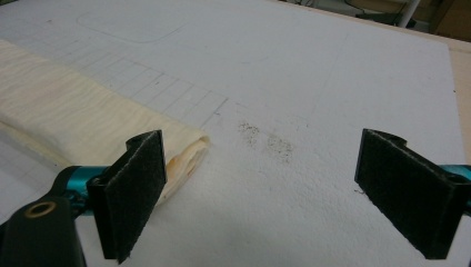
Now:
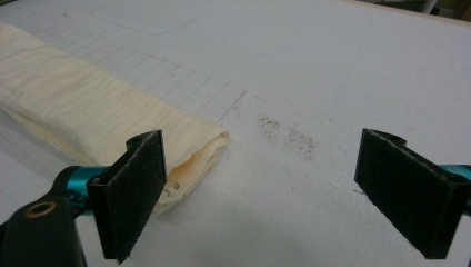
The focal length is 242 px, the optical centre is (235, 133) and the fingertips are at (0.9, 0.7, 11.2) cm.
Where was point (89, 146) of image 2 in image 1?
[70, 151]
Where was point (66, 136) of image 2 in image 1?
[47, 142]
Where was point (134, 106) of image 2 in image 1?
[117, 112]
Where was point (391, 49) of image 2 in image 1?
[366, 59]
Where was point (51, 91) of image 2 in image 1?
[34, 98]
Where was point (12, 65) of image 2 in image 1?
out of view
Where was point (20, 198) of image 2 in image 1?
[0, 204]
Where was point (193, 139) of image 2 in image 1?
[173, 144]
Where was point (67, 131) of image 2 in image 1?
[48, 137]
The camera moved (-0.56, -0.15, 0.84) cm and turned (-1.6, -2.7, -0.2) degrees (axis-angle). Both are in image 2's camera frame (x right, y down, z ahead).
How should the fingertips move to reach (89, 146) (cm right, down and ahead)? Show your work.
Match in image 1: (70, 151)
Lens distortion: small
With the camera's turn undone = (70, 151) rotated by (1.6, 2.7, 0.2) degrees = (86, 143)
Shift in x = 86 - 89 = -3 px, too small to triangulate
Depth by eye ≈ 15.0 cm
Right of the camera = (x - centre x) * depth / focal length = (89 - 235) * 15.0 / 242 = -9.0 cm
Down from the camera = (y - centre y) * depth / focal length = (146 - 133) * 15.0 / 242 = 0.8 cm
Offset = (right, down, depth) - fingertips = (-9.0, 0.8, 15.0) - (0.9, 0.7, 11.2) = (-9.9, 0.1, 3.8) cm
Between the fingers? no
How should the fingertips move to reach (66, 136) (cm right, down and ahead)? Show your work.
Match in image 1: (47, 142)
Lens distortion: small
With the camera's turn undone = (47, 142) rotated by (1.6, 2.7, 0.2) degrees = (65, 134)
Shift in y = 134 - 136 = -2 px, too small to triangulate
Depth by eye ≈ 16.0 cm
Right of the camera = (x - centre x) * depth / focal length = (66 - 235) * 16.0 / 242 = -11.2 cm
Down from the camera = (y - centre y) * depth / focal length = (136 - 133) * 16.0 / 242 = 0.2 cm
Offset = (right, down, depth) - fingertips = (-11.2, 0.2, 16.0) - (0.9, 0.7, 11.2) = (-12.1, -0.5, 4.8) cm
Between the fingers? no
